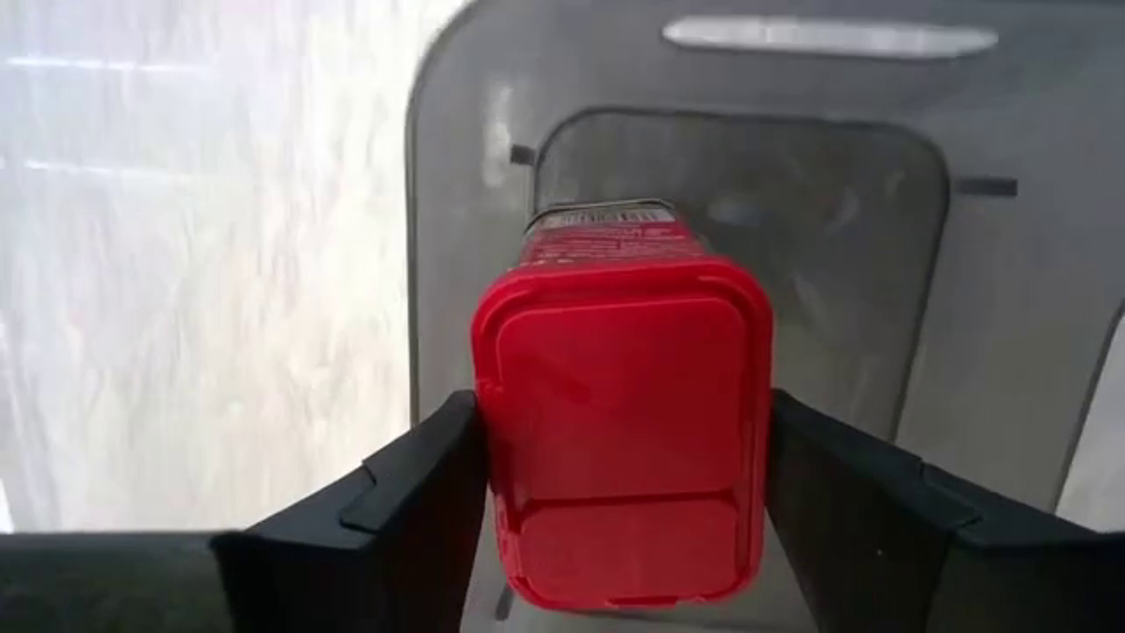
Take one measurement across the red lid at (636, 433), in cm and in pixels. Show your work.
True size ≈ 4.5 cm
Opposite edges: (491, 442), (767, 425)
Size in pixels = √((767 - 491)² + (442 - 425)²) = 277 px
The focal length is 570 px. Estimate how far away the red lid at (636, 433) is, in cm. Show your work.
Distance = focal length · true size / size in pixels = 570 · 4.5 / 277 = 9.3 cm
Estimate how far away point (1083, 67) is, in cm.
15.1
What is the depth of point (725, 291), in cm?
8.7
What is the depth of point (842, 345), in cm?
17.4
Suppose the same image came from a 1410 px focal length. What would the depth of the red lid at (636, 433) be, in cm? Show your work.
Distance = focal length · true size / size in pixels = 1410 · 4.5 / 277 = 22.9 cm
